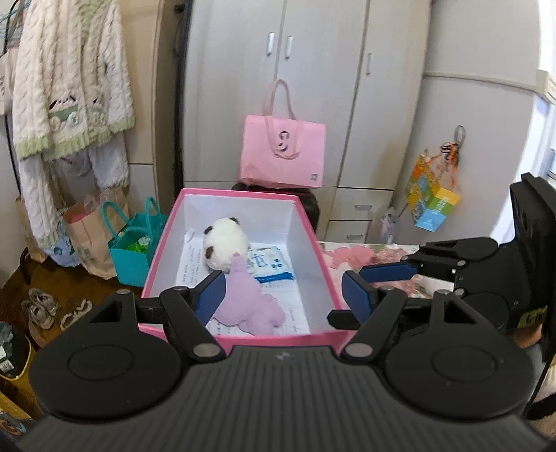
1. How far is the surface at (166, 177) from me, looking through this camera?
~124.3 centimeters
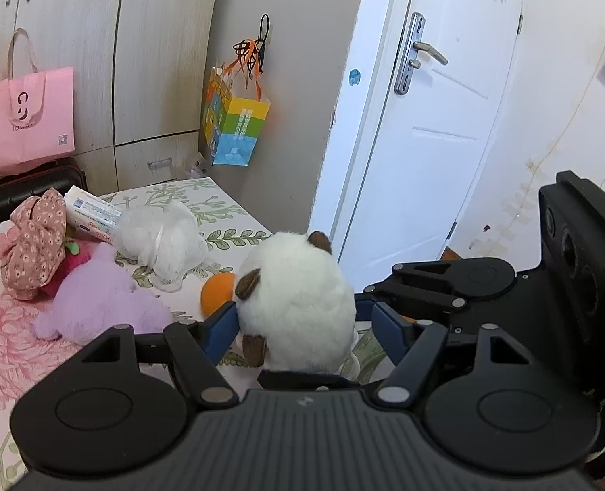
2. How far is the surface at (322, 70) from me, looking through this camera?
~57.4 centimeters
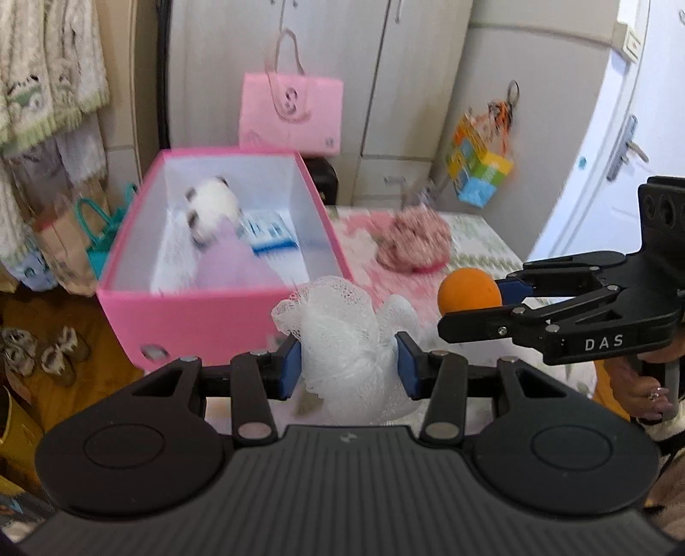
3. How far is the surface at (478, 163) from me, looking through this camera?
~87.1 centimeters
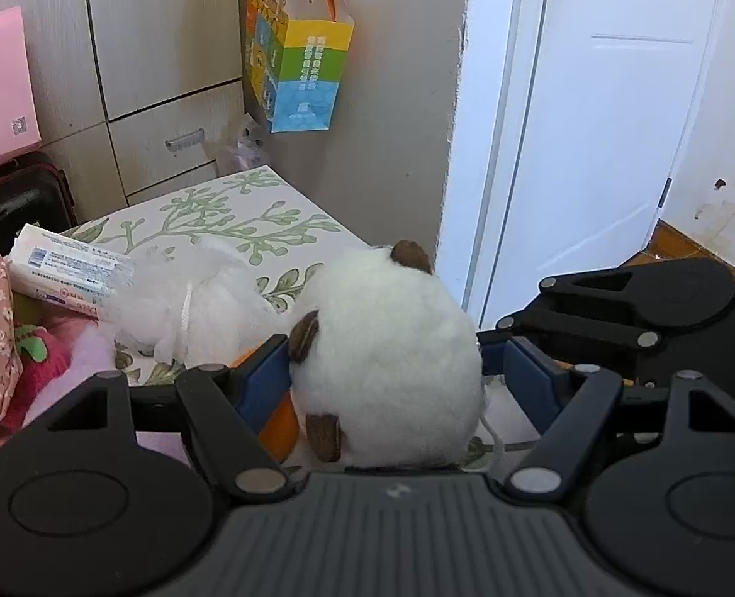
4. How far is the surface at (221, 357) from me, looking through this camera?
~21.4 centimeters
